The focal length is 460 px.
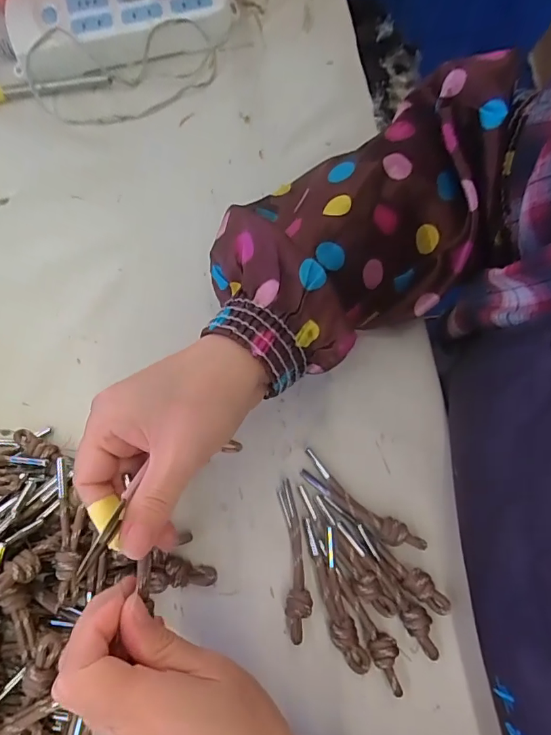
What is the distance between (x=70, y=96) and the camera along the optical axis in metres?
0.414

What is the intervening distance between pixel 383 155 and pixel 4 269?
281 millimetres

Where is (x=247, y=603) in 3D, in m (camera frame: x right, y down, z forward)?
(-0.018, 0.146, 0.273)

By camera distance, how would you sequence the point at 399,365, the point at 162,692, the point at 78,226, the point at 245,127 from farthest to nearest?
the point at 245,127 → the point at 78,226 → the point at 399,365 → the point at 162,692

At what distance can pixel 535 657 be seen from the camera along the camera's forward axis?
0.207 m

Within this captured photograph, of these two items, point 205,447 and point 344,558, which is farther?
point 344,558

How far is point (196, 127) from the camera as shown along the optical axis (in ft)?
1.313

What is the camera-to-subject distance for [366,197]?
0.272 m

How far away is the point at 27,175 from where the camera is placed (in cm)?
38.1

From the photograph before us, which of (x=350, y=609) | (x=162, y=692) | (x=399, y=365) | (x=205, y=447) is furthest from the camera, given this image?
(x=399, y=365)

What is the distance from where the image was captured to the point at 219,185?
0.389 m

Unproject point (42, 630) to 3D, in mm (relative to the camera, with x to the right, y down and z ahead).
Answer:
(-138, 156, 258)

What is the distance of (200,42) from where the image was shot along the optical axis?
16.72 inches

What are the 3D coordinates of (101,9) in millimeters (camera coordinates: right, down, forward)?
(-147, -299, 413)

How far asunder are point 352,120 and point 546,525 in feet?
1.116

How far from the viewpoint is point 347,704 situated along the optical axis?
0.843ft

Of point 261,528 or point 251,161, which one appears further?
point 251,161

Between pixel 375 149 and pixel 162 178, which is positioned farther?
pixel 162 178

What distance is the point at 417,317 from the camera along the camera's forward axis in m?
0.311

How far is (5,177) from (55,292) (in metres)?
0.113

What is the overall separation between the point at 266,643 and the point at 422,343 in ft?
0.701

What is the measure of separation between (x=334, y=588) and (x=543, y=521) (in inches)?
4.82
